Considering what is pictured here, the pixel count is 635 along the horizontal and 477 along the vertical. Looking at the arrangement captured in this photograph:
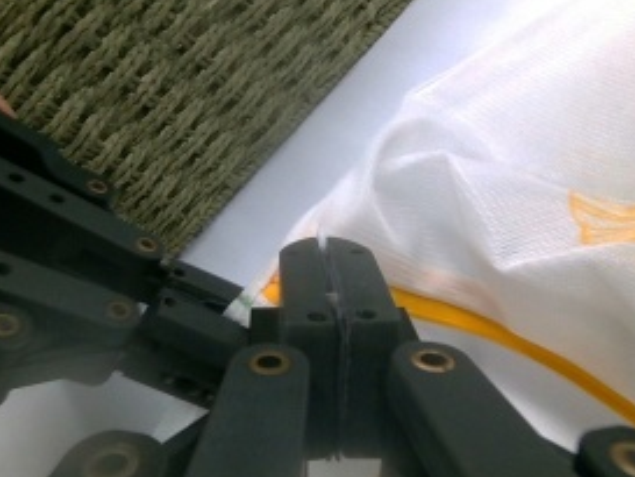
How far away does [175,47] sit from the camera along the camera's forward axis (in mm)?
195

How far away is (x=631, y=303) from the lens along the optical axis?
0.095 metres

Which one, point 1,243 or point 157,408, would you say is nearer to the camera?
point 1,243

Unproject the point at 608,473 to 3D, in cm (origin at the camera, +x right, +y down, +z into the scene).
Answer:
(3.2, 2.6, 5.7)

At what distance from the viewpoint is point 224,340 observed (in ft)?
0.373

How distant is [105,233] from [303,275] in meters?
0.052

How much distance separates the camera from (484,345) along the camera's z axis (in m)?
0.148

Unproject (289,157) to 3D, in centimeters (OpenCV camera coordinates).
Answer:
(-1.3, -3.7, 23.3)

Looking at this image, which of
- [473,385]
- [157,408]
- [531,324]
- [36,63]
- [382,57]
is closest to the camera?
[473,385]

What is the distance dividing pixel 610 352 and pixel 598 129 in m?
0.088

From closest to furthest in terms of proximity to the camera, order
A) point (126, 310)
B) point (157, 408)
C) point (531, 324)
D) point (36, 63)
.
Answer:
point (126, 310) → point (531, 324) → point (36, 63) → point (157, 408)

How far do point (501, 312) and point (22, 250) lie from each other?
0.418ft

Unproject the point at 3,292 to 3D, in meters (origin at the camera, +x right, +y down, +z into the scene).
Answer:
(-0.064, 0.011, 0.097)

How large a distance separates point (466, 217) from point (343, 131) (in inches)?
4.16

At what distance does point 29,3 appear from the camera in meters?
0.159

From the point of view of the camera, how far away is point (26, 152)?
0.460ft

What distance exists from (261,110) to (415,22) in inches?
3.39

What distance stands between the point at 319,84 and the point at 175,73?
71 mm

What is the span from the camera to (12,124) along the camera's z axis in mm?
140

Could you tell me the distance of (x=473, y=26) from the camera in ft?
0.745

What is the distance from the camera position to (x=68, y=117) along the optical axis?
181mm

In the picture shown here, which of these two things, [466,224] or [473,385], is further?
[466,224]
